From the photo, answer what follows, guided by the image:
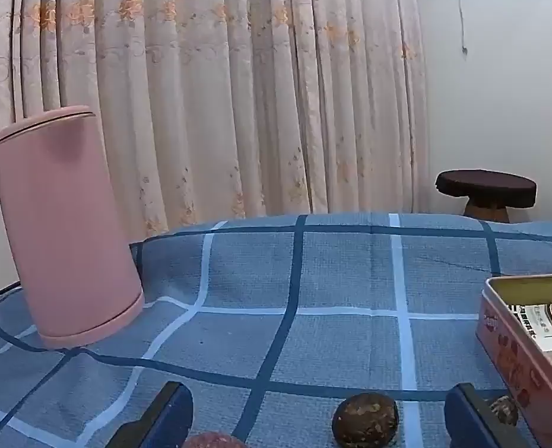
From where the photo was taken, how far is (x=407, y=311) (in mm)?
308

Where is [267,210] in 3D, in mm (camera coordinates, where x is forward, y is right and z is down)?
(1481, -33, -55)

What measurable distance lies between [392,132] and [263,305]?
197.4 cm

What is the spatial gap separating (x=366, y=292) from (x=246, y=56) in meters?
1.16

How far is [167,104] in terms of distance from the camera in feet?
3.54

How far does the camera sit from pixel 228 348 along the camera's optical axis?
0.940 ft

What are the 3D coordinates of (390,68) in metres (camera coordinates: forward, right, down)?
(1.993, 0.654, -0.964)

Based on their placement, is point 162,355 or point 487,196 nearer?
point 162,355

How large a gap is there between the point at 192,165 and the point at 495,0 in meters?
2.26

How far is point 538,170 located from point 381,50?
50.99 inches

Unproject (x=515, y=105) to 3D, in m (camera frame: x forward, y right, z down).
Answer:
(1.976, 1.544, -0.870)

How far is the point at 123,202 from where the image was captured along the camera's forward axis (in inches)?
39.76

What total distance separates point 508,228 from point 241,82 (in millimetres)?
1122

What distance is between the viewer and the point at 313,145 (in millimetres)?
1522

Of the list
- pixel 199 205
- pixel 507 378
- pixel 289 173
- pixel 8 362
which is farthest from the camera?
pixel 289 173

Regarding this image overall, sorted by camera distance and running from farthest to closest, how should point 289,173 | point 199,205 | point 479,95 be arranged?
point 479,95, point 289,173, point 199,205

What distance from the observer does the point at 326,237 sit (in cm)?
38.8

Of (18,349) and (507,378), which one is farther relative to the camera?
(18,349)

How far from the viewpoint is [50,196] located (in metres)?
0.29

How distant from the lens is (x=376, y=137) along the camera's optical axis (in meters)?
2.02

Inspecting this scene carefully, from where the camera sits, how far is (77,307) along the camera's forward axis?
314mm

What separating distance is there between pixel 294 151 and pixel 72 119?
1.16 m

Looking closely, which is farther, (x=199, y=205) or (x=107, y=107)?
(x=199, y=205)
